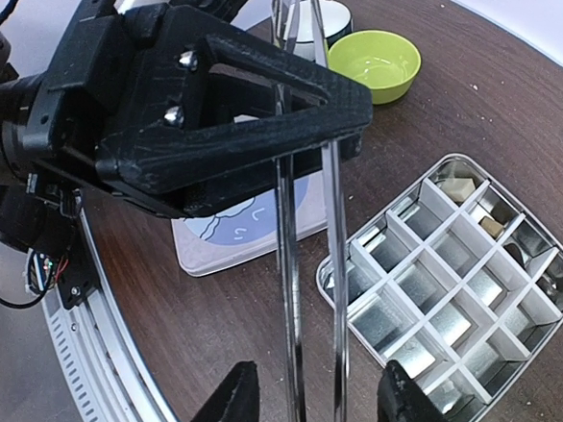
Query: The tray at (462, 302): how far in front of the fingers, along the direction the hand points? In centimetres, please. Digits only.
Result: 13.9
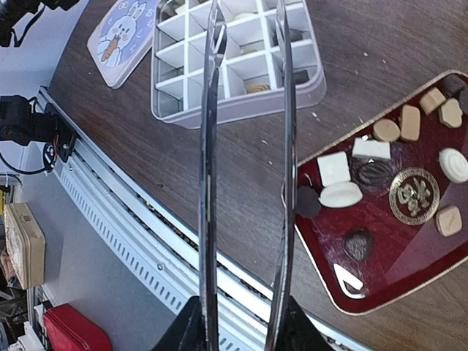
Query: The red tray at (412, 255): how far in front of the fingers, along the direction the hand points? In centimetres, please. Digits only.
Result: 8.6
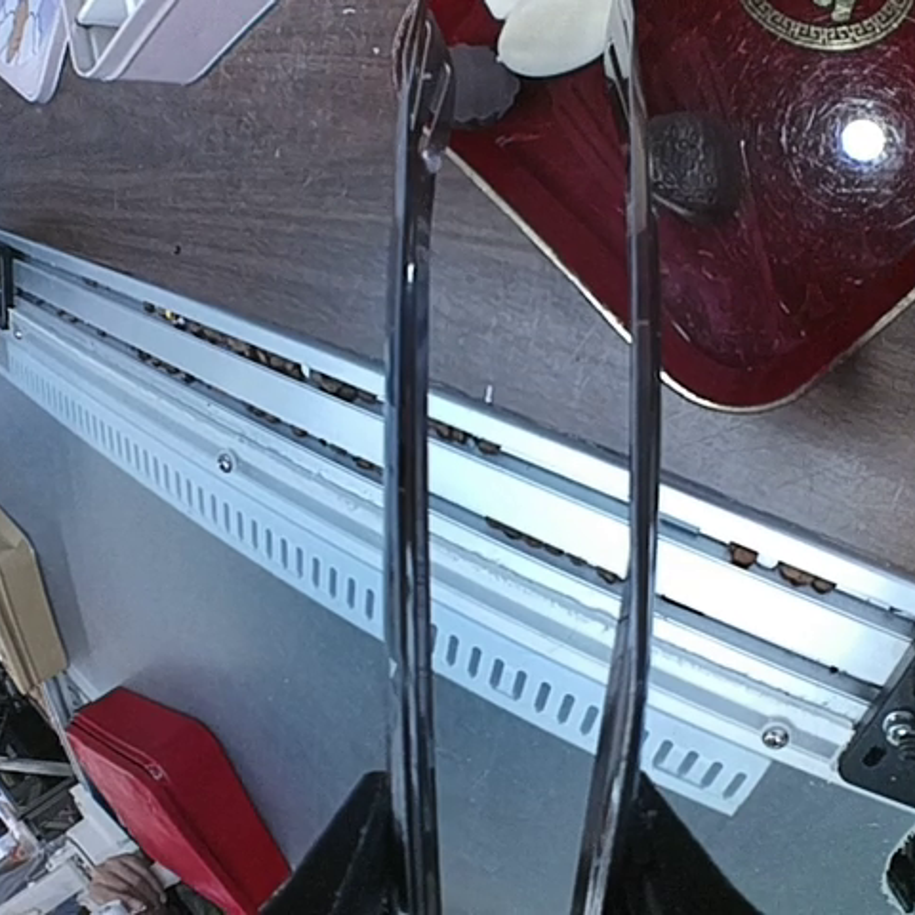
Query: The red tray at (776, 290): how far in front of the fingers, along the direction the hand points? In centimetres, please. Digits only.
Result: 10.9
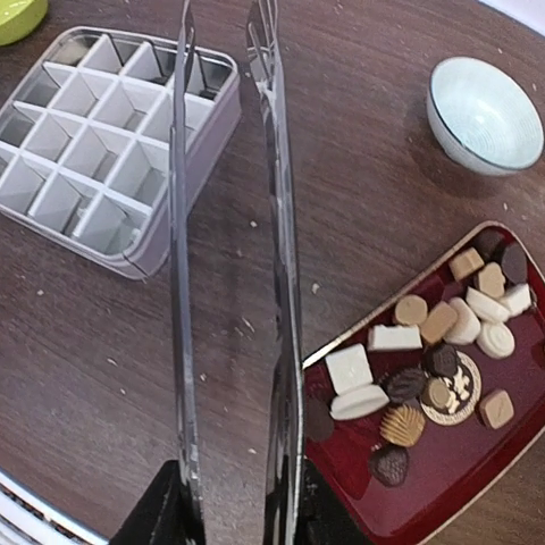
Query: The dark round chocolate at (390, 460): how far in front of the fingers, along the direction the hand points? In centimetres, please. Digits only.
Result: 9.3
